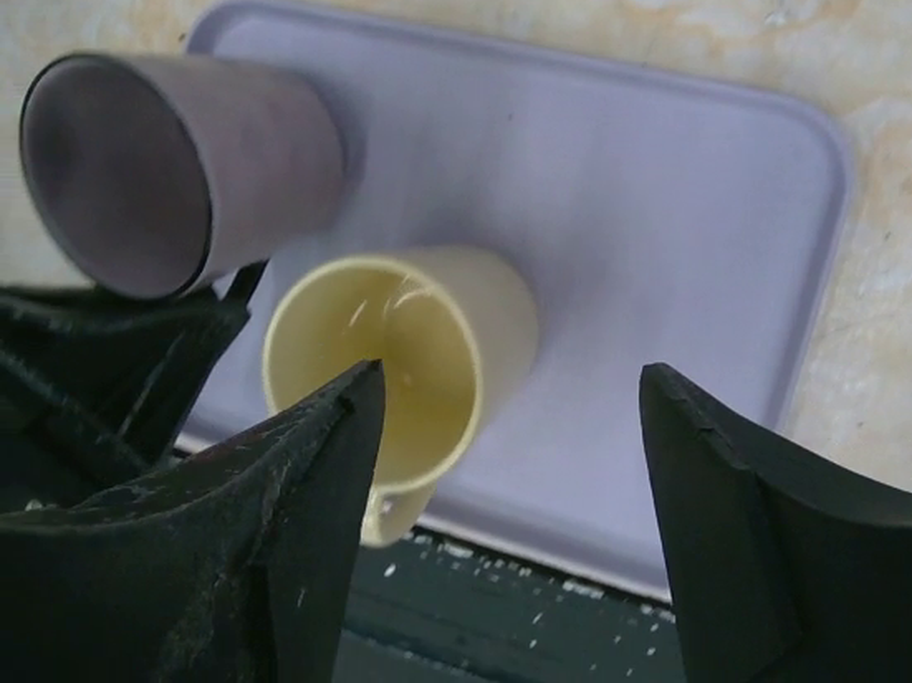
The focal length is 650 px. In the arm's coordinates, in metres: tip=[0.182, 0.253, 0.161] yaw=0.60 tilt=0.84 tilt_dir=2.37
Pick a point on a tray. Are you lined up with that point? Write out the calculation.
Tray: at (667, 207)
Where the gripper would land if lowered vertically: (589, 319)
Error right in the picture: about 0.035 m
Error up in the picture: about 0.049 m
Picture right, in the arm's axes = (cos(yaw), sin(yaw)) = (cos(0.60), sin(0.60)) = (0.825, 0.565)
Picture up, in the arm's axes = (-sin(yaw), cos(yaw)) = (-0.565, 0.825)
Move = error right * picture right + error up * picture up = 0.035 * (0.825, 0.565) + 0.049 * (-0.565, 0.825) = (0.001, 0.060) m
New position = tip + move = (0.182, 0.253) + (0.001, 0.060) = (0.183, 0.313) m
Distance to move = sqrt(0.001^2 + 0.060^2) = 0.060 m
Lined up (within 0.02 m)? 0.060 >= 0.02, so no
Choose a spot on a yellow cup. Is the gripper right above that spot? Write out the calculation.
Yellow cup: at (451, 386)
Where the gripper would land if lowered vertically: (589, 319)
Error right in the picture: about -0.062 m
Error up in the picture: about -0.032 m
Picture right, in the arm's axes = (cos(yaw), sin(yaw)) = (cos(0.60), sin(0.60)) = (0.825, 0.565)
Picture up, in the arm's axes = (-sin(yaw), cos(yaw)) = (-0.565, 0.825)
Move = error right * picture right + error up * picture up = -0.062 * (0.825, 0.565) + (-0.032) * (-0.565, 0.825) = (-0.033, -0.061) m
New position = tip + move = (0.182, 0.253) + (-0.033, -0.061) = (0.149, 0.192) m
Distance to move = sqrt((-0.033)^2 + (-0.061)^2) = 0.069 m
Lined up (within 0.02 m)? 0.069 >= 0.02, so no
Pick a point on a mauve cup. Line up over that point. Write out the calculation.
Mauve cup: at (138, 177)
Where the gripper would land if lowered vertically: (589, 319)
Error right in the picture: about -0.160 m
Error up in the picture: about 0.056 m
Picture right, in the arm's axes = (cos(yaw), sin(yaw)) = (cos(0.60), sin(0.60)) = (0.825, 0.565)
Picture up, in the arm's axes = (-sin(yaw), cos(yaw)) = (-0.565, 0.825)
Move = error right * picture right + error up * picture up = -0.160 * (0.825, 0.565) + 0.056 * (-0.565, 0.825) = (-0.164, -0.044) m
New position = tip + move = (0.182, 0.253) + (-0.164, -0.044) = (0.018, 0.209) m
Distance to move = sqrt((-0.164)^2 + (-0.044)^2) = 0.170 m
Already lined up (within 0.02 m)? 0.170 >= 0.02, so no
